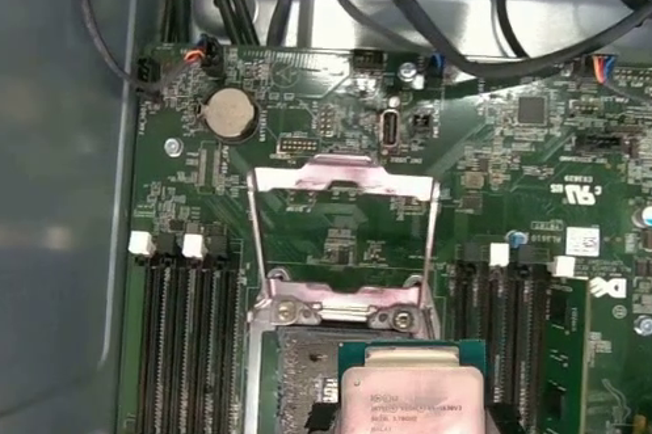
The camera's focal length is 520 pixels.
The Euclidean distance from the green motherboard located at (596, 163) to the cpu cover located at (346, 177) measures 10 cm.
Relative to the camera, the coin battery located at (232, 108) sits at a depth of 21 cm.
